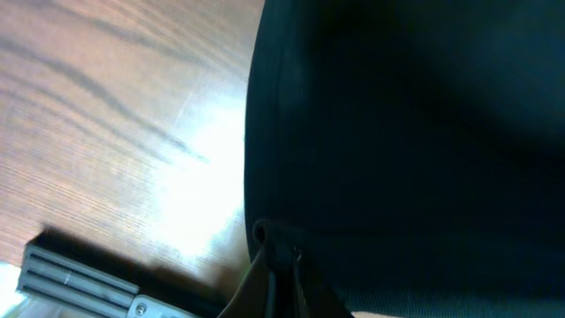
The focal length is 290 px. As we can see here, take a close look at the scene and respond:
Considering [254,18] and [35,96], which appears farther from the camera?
[35,96]

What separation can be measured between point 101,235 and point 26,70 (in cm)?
15.1

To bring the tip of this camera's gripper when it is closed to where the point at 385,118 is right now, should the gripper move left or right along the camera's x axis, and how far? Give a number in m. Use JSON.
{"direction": "right", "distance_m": 0.079}

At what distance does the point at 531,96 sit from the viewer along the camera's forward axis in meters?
0.214

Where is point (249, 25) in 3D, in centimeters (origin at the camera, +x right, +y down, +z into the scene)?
(-2.5, -9.5, 20.4)

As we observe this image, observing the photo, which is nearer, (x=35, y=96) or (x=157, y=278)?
(x=35, y=96)

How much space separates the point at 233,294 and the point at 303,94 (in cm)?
20.8

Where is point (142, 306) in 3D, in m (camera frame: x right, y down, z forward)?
(-0.129, 0.133, 0.257)

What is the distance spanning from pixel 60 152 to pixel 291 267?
0.255m

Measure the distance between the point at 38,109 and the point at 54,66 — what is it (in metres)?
0.039

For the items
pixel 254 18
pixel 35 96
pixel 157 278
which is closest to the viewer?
pixel 254 18

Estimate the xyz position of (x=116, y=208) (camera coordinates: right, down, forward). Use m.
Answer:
(-0.152, 0.045, 0.258)

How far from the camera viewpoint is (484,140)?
0.228 metres

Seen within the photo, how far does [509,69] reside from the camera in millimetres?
209

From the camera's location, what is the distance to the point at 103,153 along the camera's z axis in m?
0.240

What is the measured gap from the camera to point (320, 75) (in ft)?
0.713

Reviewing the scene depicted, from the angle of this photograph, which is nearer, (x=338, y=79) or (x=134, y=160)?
(x=338, y=79)

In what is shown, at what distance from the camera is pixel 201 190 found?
24.9cm

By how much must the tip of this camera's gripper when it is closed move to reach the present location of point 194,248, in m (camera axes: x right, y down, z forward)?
(-0.084, 0.050, 0.174)

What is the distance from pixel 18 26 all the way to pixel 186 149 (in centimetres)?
14.8

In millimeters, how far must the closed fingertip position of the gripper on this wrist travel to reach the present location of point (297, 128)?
140

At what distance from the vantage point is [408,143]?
0.223 metres

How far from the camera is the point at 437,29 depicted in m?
0.204

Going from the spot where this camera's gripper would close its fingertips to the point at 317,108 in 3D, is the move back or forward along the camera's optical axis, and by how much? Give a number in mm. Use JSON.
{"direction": "forward", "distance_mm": 127}

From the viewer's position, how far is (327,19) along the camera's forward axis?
20.3cm

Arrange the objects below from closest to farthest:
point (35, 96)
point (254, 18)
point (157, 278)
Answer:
1. point (254, 18)
2. point (35, 96)
3. point (157, 278)

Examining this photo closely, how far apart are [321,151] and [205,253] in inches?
5.88
